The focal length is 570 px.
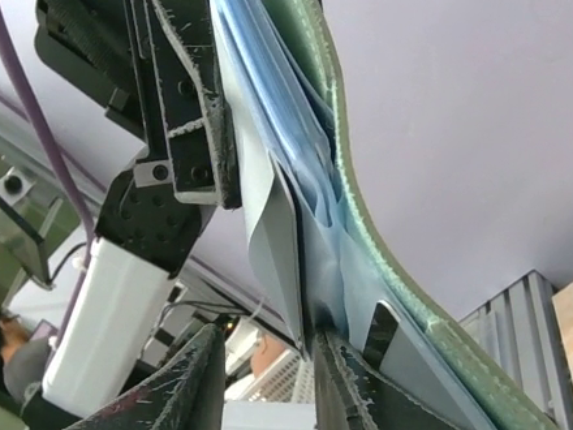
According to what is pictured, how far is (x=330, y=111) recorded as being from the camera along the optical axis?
11.4cm

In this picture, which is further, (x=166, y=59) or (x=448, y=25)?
(x=448, y=25)

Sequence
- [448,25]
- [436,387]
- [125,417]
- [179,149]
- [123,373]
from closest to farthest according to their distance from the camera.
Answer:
[125,417] < [436,387] < [179,149] < [123,373] < [448,25]

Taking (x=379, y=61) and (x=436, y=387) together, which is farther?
(x=379, y=61)

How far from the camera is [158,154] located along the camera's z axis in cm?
21.4

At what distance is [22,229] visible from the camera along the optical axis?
59.4 cm

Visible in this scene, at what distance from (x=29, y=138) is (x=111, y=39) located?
1.666 ft

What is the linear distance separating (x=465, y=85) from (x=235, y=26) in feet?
1.688

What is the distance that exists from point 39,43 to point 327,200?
9.56 inches

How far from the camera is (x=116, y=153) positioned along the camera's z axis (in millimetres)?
716

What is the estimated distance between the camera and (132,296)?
0.363m

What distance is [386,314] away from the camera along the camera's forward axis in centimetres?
11.4

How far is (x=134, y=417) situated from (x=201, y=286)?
70.6 cm

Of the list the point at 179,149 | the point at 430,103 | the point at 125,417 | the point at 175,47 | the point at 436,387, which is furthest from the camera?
the point at 430,103

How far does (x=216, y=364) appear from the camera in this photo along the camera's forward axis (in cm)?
13.4

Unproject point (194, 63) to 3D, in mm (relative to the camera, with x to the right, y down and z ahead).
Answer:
(-26, -43, 164)

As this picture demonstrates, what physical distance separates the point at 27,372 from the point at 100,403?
2.533m

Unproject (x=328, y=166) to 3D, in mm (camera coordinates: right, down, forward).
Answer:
(9, -10, 116)

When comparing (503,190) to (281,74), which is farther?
(503,190)

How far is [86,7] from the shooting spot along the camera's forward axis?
0.274 m

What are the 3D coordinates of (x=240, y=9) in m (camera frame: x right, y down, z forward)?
(-0.009, -0.042, 0.118)

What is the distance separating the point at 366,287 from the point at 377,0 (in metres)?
0.504

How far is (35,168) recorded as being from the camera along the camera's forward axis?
0.732 meters
